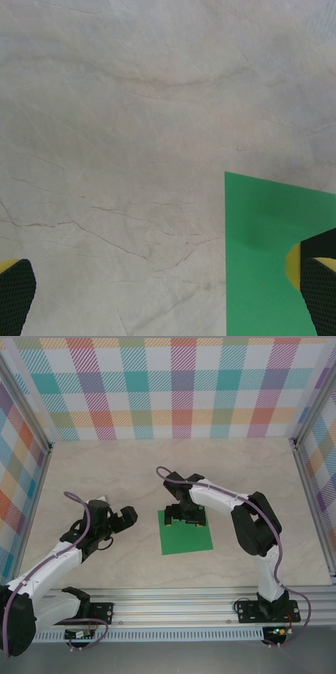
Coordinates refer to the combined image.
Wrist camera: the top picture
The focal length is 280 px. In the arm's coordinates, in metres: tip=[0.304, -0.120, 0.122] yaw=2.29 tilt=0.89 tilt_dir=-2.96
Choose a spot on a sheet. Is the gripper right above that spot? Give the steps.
Sheet: at (266, 238)
Where the gripper would land: (79, 260)
Error right in the picture ≈ 0.182 m
Error up in the picture ≈ 0.016 m
Picture right, in the arm's axes = (cos(yaw), sin(yaw)) = (cos(2.29), sin(2.29)) = (-0.659, 0.752)
Picture up, in the arm's axes = (-sin(yaw), cos(yaw)) = (-0.752, -0.659)
Move = error right · picture right + error up · picture up = 0.182 · (-0.659, 0.752) + 0.016 · (-0.752, -0.659) = (-0.132, 0.126) m
New position = tip + move = (0.304, -0.120) + (-0.132, 0.126) = (0.172, 0.006) m
Distance to move = √((-0.132)² + 0.126²) = 0.182 m
Lined up (within 0.02 m)? 0.182 ≥ 0.02, so no
